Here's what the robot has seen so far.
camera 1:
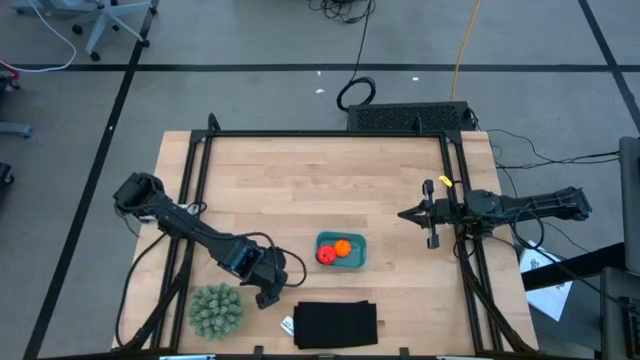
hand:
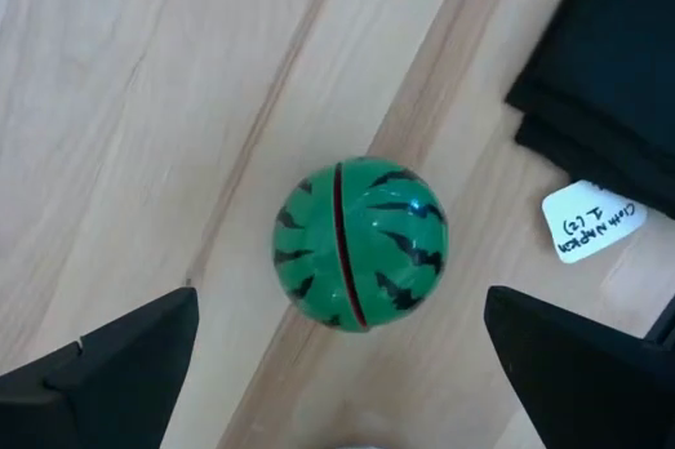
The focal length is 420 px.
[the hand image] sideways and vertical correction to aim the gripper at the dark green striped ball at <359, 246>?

0.5 cm to the right and 1.1 cm up

